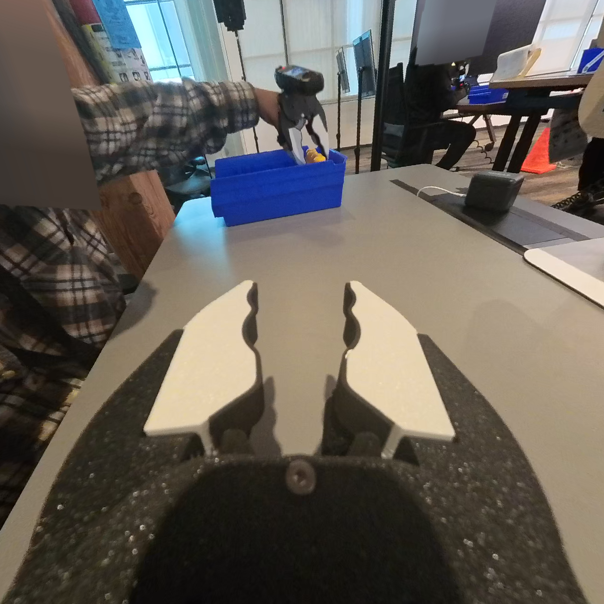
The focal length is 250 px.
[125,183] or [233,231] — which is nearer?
[233,231]

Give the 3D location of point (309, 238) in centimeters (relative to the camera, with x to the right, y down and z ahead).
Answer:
(1.4, -12.0, 48.0)

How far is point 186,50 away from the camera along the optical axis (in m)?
3.620

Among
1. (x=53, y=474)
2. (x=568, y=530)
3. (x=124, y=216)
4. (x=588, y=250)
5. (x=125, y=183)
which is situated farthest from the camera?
(x=124, y=216)

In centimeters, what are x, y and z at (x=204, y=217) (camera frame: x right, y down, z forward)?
(-24.2, -20.9, 62.7)

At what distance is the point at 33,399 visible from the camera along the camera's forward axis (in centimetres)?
25.8

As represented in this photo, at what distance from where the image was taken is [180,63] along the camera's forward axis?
12.201 feet

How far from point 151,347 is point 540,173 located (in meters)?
4.049

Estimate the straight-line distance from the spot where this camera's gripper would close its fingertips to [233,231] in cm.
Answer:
44.9

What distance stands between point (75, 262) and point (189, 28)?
4.957 m

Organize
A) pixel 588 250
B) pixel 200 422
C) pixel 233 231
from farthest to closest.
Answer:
pixel 233 231
pixel 588 250
pixel 200 422

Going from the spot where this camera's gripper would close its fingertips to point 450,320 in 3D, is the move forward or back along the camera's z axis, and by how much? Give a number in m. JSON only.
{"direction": "forward", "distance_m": 0.144}

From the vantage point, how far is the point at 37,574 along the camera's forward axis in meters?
0.041

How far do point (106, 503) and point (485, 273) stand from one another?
42.2cm

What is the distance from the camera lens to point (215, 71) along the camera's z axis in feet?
12.217

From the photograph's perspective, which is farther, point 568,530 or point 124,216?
point 124,216

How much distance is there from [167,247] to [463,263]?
53.1 centimetres

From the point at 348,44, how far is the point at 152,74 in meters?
3.078

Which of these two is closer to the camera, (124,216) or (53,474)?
(53,474)

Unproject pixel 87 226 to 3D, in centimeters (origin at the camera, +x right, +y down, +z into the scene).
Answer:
(-31.1, -10.9, 36.7)

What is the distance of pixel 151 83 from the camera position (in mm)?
438

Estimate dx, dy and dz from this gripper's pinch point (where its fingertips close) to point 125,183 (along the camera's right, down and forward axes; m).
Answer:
(-0.492, -0.319, 0.561)

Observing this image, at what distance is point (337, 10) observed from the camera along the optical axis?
3800mm

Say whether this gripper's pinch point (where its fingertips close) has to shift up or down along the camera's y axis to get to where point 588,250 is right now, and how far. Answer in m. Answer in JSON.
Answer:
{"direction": "up", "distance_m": 0.063}

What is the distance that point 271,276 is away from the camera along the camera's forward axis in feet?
1.298

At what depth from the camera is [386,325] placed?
9.6cm

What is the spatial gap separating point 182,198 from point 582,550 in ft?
8.506
